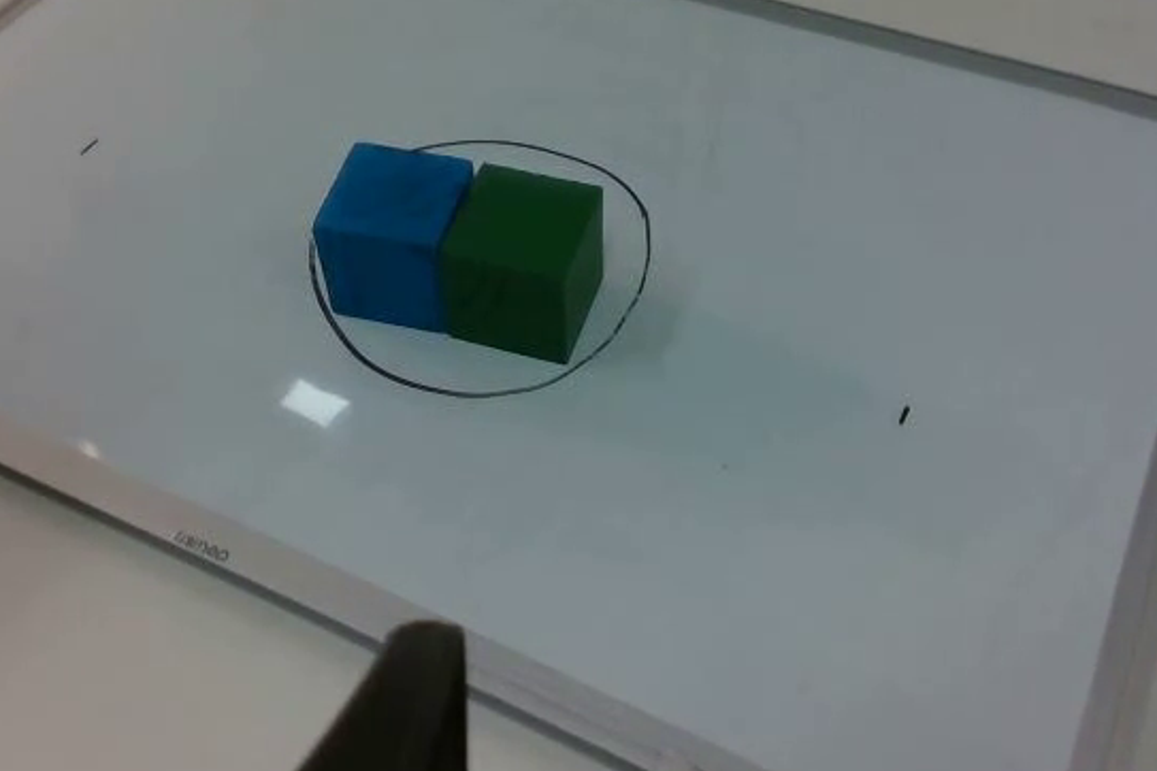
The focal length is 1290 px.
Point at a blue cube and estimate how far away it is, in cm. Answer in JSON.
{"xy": [384, 218], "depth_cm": 48.0}
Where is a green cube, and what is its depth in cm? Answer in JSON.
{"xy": [520, 256], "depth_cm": 46.6}
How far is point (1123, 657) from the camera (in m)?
0.413
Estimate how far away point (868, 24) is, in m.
0.631
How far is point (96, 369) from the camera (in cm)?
50.9
